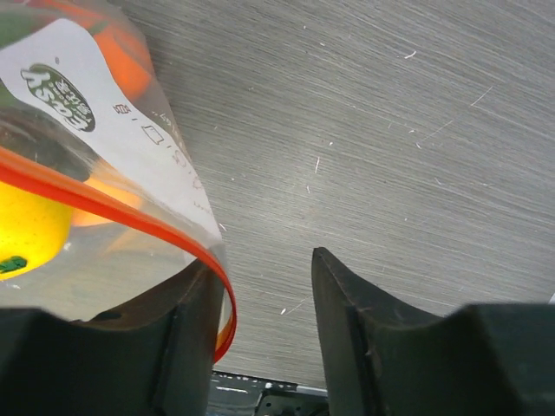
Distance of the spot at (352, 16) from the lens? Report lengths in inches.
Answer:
Around 12.1in.
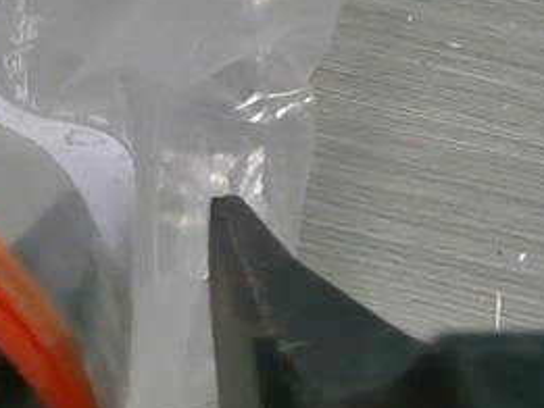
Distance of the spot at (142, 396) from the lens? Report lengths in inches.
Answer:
Around 12.6in.
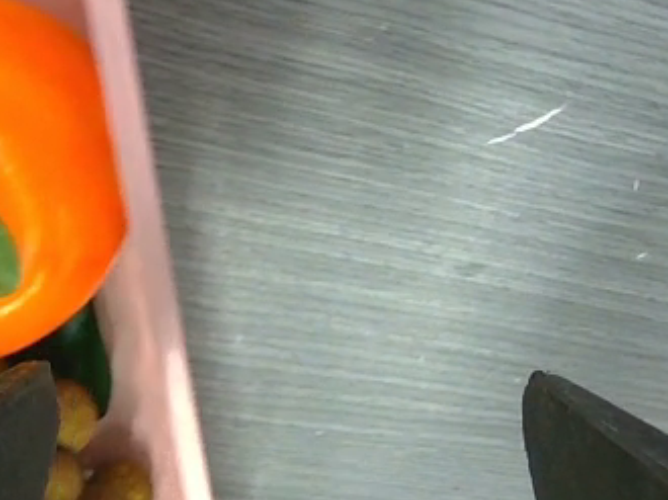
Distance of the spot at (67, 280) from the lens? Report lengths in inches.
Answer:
Around 6.7in.
